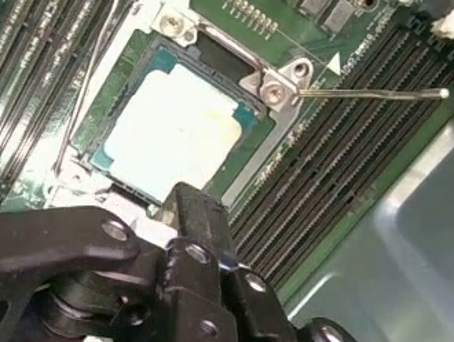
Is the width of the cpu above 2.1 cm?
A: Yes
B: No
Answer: A: Yes
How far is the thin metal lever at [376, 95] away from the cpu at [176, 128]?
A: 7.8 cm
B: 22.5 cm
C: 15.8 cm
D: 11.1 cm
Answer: A: 7.8 cm
